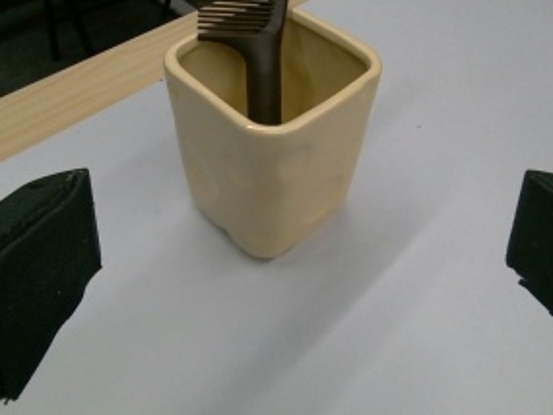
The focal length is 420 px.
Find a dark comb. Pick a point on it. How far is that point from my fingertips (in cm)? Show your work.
Where the fingertips would meet: pixel (309, 210), depth: about 11.4 cm
Dark comb: pixel (245, 8), depth: about 20.7 cm
Forward = object depth - fingertip depth = 20.7 - 11.4 = 9.3 cm
Right of the fingertips: about -2.4 cm
Down from the fingertips: about -9.3 cm
Total distance = sqrt(forward^2 + right^2 + down^2) = sqrt(9.3^2 + (-2.4)^2 + (-9.3)^2) = 13.4 cm
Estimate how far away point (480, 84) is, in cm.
36.2
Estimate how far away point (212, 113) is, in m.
0.179
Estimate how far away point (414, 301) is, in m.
0.237
